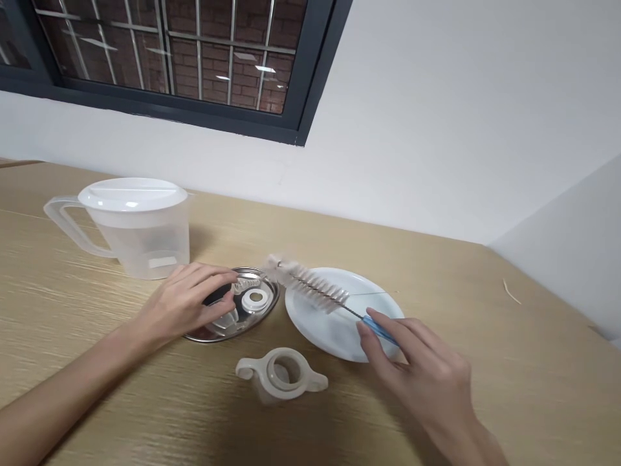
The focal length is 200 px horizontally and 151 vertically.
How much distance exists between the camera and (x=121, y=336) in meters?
0.189

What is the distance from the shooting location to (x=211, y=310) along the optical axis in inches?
9.31

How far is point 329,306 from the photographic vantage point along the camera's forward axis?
10.22 inches

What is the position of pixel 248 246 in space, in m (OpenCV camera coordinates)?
(-0.161, 0.047, 0.502)

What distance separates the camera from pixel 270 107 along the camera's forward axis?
3.975 ft

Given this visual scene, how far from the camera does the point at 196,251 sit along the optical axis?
1.454ft

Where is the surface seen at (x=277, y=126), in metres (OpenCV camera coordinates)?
(-0.104, -0.444, 0.621)

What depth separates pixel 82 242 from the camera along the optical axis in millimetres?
264

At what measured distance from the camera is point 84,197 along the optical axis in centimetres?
21.7

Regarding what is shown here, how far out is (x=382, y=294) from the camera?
397 millimetres

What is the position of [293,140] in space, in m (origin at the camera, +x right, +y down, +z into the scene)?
(-0.056, -0.394, 0.644)

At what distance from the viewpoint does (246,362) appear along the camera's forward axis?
8.35 inches
